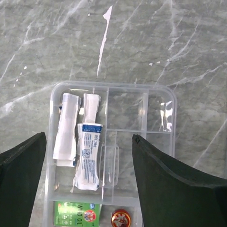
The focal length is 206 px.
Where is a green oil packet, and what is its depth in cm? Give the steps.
Location: (74, 215)
Endpoints: (54, 213), (99, 216)
Size in the image = √((99 − 54)² + (216 − 213)²) = 45 px
True size ≈ 5.7 cm
Depth = focal length × true size / size in the image = 206 × 5.7 / 45 = 26.1 cm
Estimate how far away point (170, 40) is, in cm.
28.0
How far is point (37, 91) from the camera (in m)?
0.284
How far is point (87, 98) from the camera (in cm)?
27.4
